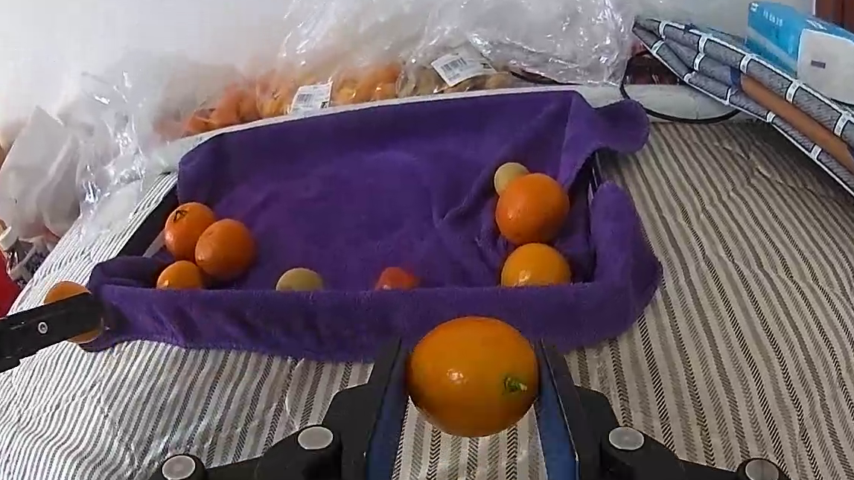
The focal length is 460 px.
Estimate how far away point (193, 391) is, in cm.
20.9
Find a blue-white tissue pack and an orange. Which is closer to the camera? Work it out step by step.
Blue-white tissue pack: pixel (811, 49), depth: about 27.7 cm
Orange: pixel (471, 371), depth: about 10.1 cm
Compare the depths: 10.1 < 27.7
Answer: orange
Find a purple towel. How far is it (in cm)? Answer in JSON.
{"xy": [348, 196], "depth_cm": 32.1}
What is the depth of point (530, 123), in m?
0.327
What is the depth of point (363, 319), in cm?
20.0
